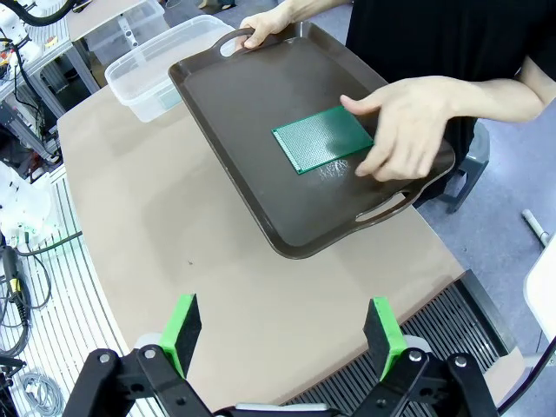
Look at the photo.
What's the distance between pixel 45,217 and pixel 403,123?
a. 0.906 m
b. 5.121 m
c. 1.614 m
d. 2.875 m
a
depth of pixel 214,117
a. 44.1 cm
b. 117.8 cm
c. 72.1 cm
a
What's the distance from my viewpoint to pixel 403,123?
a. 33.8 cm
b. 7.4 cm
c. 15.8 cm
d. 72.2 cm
a
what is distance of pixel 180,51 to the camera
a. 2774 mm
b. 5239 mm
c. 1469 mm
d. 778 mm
d
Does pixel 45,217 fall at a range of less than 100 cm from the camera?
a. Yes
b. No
a
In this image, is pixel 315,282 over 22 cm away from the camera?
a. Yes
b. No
a
